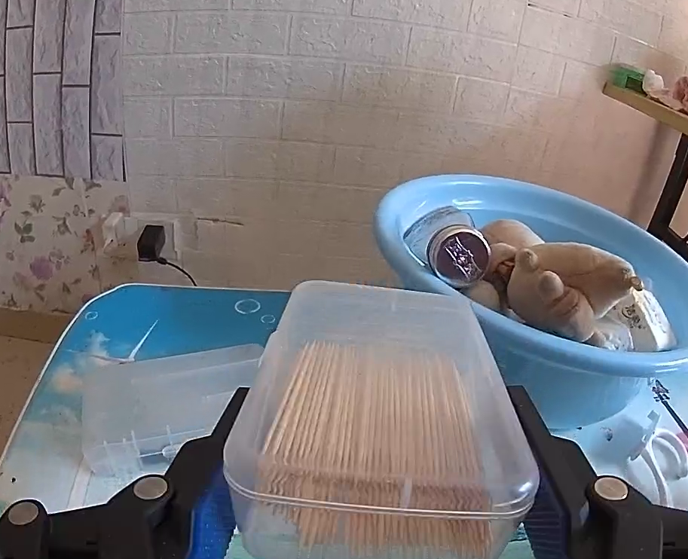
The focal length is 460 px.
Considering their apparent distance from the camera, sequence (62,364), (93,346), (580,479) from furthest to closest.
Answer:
(93,346) → (62,364) → (580,479)

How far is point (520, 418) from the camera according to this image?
100mm

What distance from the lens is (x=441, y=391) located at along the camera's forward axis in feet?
0.347

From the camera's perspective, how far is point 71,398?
251 mm

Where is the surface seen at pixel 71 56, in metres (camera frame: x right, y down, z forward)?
(-0.502, -0.399, 0.662)

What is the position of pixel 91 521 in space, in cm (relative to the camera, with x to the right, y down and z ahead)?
(-4.8, 4.5, 6.8)

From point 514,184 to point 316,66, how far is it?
463mm

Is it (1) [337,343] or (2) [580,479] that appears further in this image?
(1) [337,343]

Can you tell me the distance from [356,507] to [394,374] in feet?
0.130

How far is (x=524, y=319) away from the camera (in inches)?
8.23

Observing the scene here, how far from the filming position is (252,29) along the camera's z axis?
0.671 m

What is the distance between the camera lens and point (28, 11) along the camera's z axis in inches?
23.63

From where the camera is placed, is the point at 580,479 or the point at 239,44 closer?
the point at 580,479

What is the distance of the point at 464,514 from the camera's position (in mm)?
77

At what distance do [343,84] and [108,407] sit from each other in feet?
2.162

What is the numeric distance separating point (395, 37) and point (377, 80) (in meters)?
0.081

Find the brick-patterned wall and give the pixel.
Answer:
(450, 0)

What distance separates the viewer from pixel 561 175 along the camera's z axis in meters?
0.823

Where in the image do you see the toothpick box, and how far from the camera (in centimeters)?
(382, 437), 9.1 centimeters
